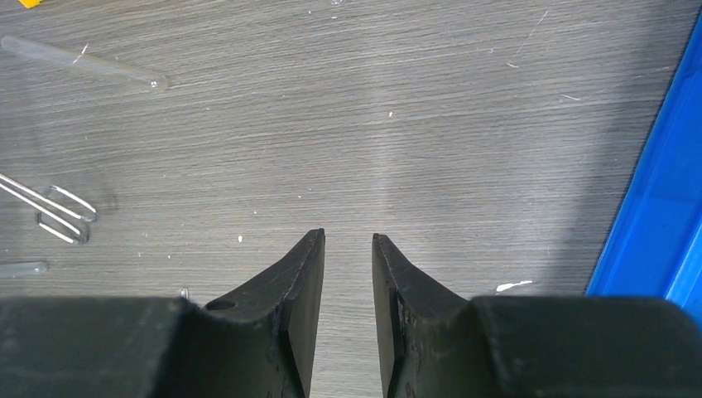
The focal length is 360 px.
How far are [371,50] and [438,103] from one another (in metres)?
0.07

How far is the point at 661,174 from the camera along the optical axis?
0.23m

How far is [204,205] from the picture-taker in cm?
33.2

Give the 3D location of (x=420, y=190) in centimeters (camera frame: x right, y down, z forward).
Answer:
(5.4, -0.8, 28.7)

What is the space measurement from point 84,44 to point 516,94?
1.300ft

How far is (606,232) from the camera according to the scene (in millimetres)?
261

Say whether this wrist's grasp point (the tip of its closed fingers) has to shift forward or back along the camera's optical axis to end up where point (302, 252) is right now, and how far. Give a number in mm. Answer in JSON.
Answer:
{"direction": "back", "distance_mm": 33}

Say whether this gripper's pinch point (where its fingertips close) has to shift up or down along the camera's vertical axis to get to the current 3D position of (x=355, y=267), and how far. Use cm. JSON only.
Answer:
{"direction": "down", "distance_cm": 4.0}

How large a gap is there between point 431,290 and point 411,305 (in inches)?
0.51

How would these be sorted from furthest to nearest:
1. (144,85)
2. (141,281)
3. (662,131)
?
(141,281) > (144,85) > (662,131)

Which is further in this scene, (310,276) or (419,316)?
(310,276)

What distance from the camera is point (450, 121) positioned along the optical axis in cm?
27.7

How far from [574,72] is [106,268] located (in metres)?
0.46

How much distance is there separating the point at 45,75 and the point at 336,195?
0.33 meters

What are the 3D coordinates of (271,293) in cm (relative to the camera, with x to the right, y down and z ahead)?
(-1.9, 2.1, 8.2)

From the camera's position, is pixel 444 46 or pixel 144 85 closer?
pixel 444 46

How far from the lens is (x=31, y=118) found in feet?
1.20

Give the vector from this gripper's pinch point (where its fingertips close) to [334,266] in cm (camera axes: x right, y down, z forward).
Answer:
(-1.3, 4.0, 16.0)

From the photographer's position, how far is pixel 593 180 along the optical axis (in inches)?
10.20

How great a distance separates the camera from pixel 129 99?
339 mm

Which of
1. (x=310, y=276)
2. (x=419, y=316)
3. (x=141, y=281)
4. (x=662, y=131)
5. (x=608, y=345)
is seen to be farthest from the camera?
(x=141, y=281)

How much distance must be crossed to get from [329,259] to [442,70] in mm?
179

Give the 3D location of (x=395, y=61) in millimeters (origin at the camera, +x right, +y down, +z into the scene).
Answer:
(33, -109, 282)

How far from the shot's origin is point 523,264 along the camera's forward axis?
10.86 inches

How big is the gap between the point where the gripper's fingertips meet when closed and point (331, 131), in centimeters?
16.7

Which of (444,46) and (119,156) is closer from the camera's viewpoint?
(444,46)

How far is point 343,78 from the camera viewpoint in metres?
0.29
